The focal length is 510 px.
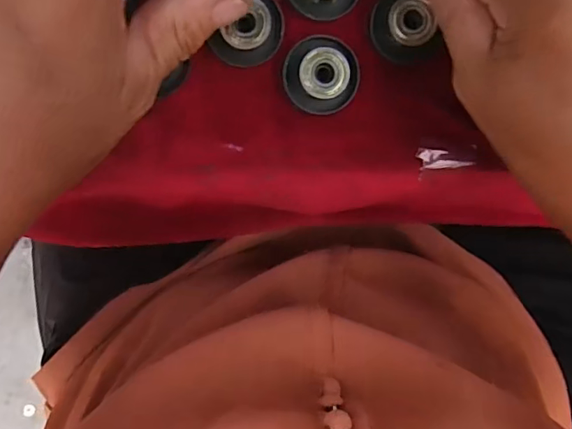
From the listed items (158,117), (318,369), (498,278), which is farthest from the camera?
(498,278)

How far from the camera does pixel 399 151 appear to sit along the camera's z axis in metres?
0.231

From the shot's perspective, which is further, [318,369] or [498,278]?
[498,278]

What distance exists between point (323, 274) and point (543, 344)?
0.197 m

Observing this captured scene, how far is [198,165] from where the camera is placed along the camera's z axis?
22.0 cm

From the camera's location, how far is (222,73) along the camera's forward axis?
0.212 meters

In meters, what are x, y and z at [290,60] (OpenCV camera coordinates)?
(0.002, -0.066, 0.214)

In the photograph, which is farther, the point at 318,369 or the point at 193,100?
the point at 318,369

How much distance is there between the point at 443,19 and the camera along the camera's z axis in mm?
198

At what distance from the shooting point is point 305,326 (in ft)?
0.865

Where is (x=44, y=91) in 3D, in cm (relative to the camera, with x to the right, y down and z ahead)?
(-6.9, -3.5, 14.1)

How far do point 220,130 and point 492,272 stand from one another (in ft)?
0.897

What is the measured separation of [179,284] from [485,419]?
19.0cm

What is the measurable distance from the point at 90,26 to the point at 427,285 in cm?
28.3

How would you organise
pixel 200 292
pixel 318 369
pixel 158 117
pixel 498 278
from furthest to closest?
pixel 498 278 → pixel 200 292 → pixel 318 369 → pixel 158 117

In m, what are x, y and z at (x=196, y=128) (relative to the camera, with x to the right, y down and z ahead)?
(-0.039, -0.037, 0.215)

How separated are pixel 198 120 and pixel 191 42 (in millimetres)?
43

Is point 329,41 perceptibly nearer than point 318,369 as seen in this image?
Yes

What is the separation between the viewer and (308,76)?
21.1 centimetres

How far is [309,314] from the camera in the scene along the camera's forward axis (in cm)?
26.9

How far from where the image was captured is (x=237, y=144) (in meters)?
0.223

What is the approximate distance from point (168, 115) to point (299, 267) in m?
0.147

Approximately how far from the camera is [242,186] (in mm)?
234
